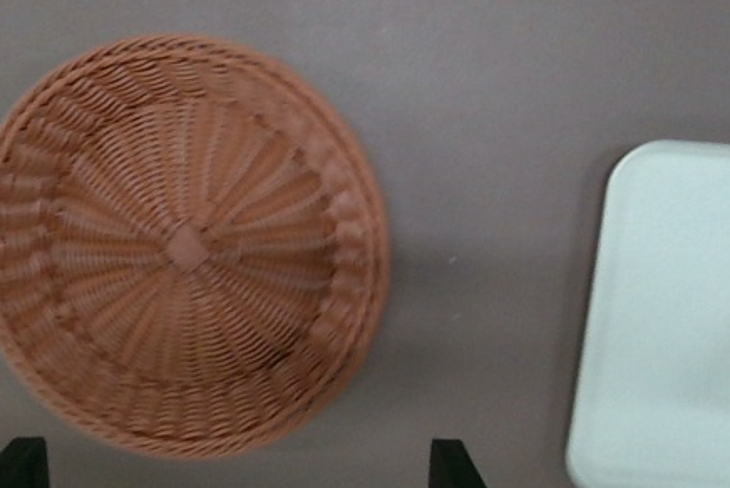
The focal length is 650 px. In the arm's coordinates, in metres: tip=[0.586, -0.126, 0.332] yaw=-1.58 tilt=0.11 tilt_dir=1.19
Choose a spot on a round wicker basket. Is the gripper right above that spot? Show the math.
Round wicker basket: pixel (179, 244)
Spot straight below the gripper: (318, 257)
Gap right in the image ≈ -0.103 m
Gap up in the image ≈ 0.009 m
Image right, in the arm's axes = (cos(yaw), sin(yaw)) = (cos(-1.58), sin(-1.58)) = (-0.009, -1.000)
Image up, in the arm's axes = (-sin(yaw), cos(yaw)) = (1.000, -0.009)
Move = gap right * image right + gap up * image up = -0.103 * (-0.009, -1.000) + 0.009 * (1.000, -0.009) = (0.010, 0.103) m
Goal = tip + move = (0.586, -0.126) + (0.010, 0.103) = (0.596, -0.023) m
Length of the move = sqrt(0.010^2 + 0.103^2) = 0.103 m
Lined up (within 0.02 m)? 0.103 >= 0.02, so no
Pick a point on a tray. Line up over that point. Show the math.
Tray: pixel (707, 334)
Spot straight below the gripper: (318, 257)
Gap right in the image ≈ 0.283 m
Gap up in the image ≈ -0.058 m
Image right, in the arm's axes = (cos(yaw), sin(yaw)) = (cos(-1.58), sin(-1.58)) = (-0.009, -1.000)
Image up, in the arm's axes = (-sin(yaw), cos(yaw)) = (1.000, -0.009)
Move = gap right * image right + gap up * image up = 0.283 * (-0.009, -1.000) + (-0.058) * (1.000, -0.009) = (-0.061, -0.282) m
Goal = tip + move = (0.586, -0.126) + (-0.061, -0.282) = (0.525, -0.408) m
Length of the move = sqrt((-0.061)^2 + (-0.282)^2) = 0.289 m
Lined up before the move (within 0.02 m)? 0.289 >= 0.02, so no
